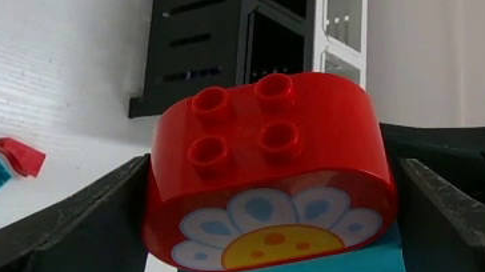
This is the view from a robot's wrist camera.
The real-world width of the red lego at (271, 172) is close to 2.2 in.
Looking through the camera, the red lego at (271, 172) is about 4.5 in away.
